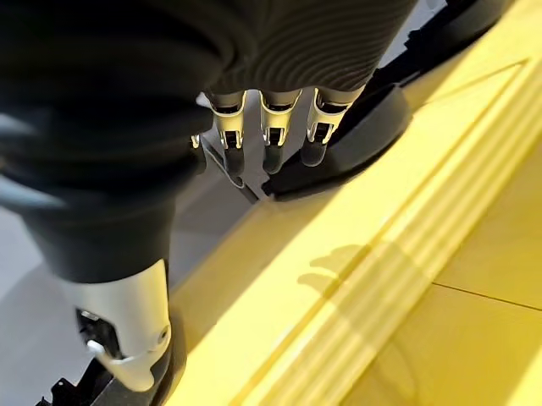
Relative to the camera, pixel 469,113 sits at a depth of 8.7 in.
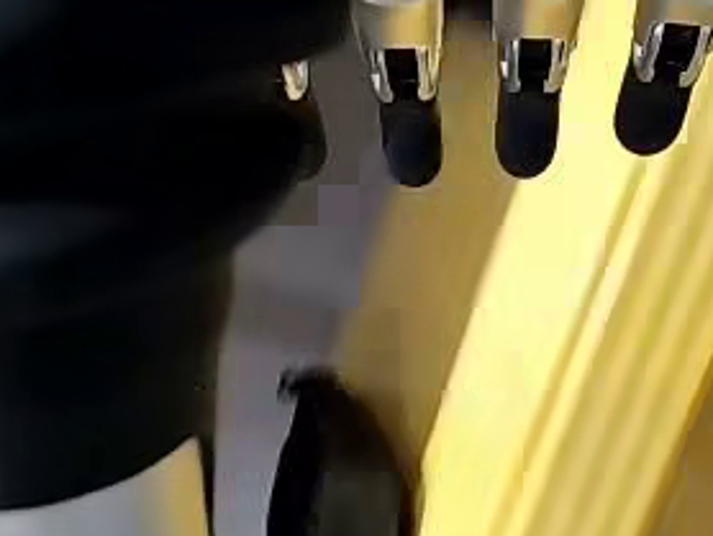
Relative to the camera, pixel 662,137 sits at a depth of 6.2 in.
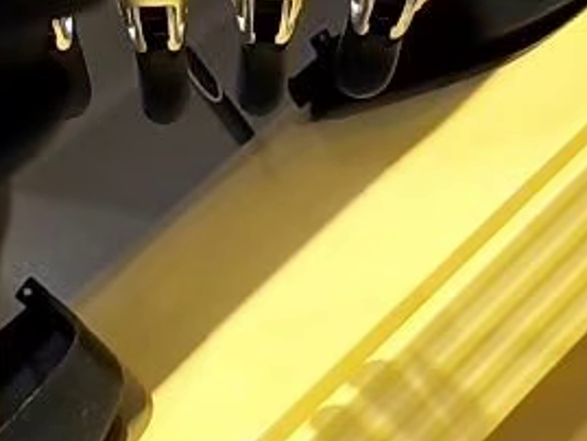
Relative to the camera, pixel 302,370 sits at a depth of 9.3 in.
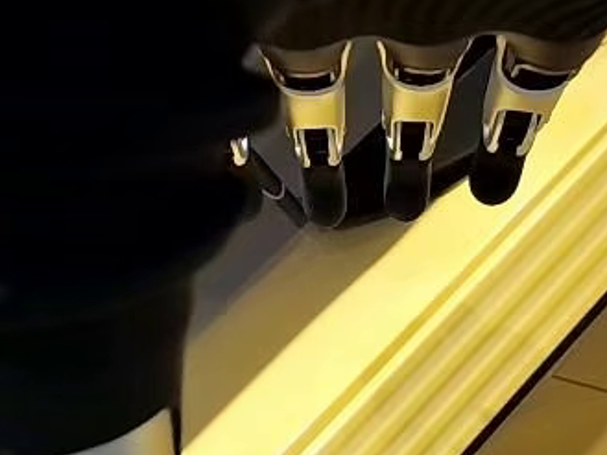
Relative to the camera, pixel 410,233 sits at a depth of 12.6 in.
